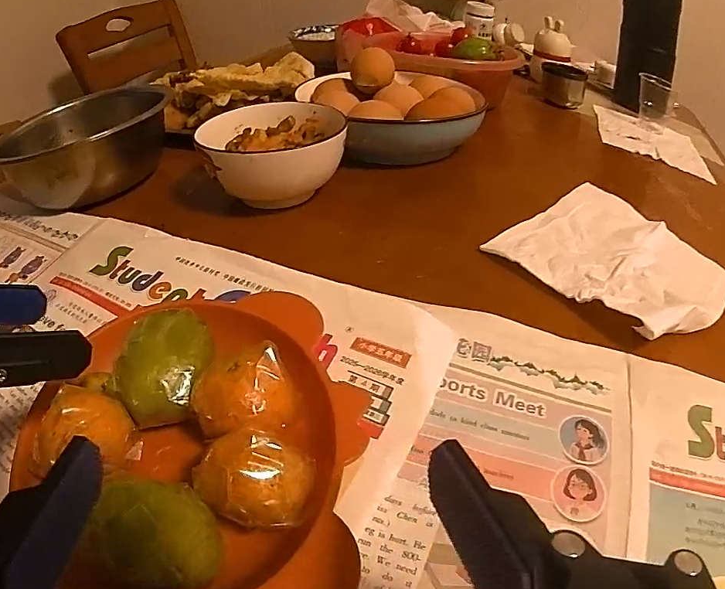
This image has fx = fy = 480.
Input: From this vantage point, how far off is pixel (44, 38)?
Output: 90.1 cm.
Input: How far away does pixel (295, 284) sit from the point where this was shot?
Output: 26.1 cm.
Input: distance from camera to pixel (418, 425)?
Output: 20.1 cm.
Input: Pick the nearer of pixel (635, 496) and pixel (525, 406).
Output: Pixel (635, 496).
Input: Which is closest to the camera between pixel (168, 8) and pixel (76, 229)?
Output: Pixel (76, 229).
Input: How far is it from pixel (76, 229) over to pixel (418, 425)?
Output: 29.7 cm.
